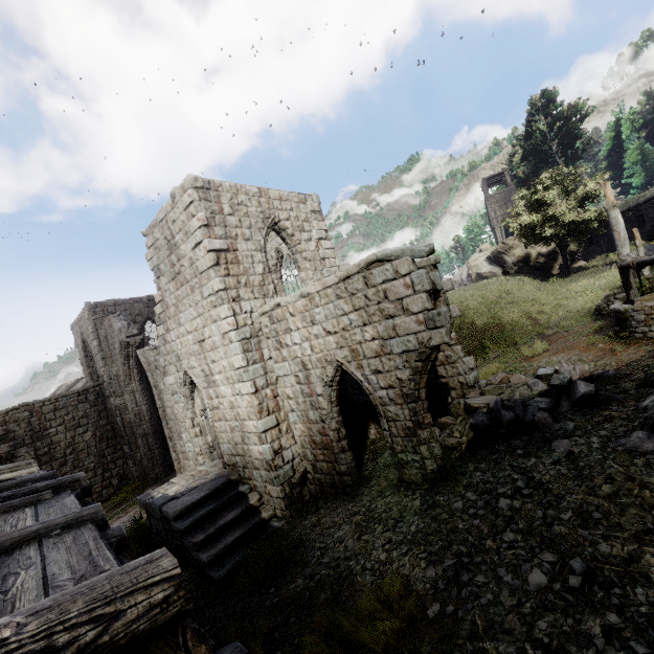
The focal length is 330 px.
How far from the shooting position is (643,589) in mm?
3955

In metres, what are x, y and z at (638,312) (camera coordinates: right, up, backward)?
(8.44, 0.40, -9.00)

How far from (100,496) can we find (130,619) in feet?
71.4

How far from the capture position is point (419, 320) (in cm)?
736

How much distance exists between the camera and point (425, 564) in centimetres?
583

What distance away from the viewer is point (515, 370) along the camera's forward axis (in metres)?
11.6

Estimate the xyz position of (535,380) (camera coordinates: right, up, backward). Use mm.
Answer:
(5477, -1400, -8784)

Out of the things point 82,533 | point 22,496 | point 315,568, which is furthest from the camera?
point 315,568

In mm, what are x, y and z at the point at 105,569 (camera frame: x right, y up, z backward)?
(-1638, -1790, -2498)

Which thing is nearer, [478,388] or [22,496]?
[22,496]

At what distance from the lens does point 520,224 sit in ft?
77.4

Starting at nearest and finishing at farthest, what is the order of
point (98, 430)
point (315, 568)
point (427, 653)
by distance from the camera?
1. point (427, 653)
2. point (315, 568)
3. point (98, 430)

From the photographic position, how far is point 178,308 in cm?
1252

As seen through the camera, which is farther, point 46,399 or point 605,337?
point 46,399

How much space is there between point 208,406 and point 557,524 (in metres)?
10.7

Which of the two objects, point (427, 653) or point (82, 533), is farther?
point (427, 653)

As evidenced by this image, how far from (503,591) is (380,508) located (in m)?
3.68

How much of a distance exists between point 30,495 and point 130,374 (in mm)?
14362

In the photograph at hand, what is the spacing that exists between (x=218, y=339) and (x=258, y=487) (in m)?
5.04

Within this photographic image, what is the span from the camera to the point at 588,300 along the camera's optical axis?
14.5 m

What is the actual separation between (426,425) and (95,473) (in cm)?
1959

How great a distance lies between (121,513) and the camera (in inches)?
609

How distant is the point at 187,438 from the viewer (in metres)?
14.2
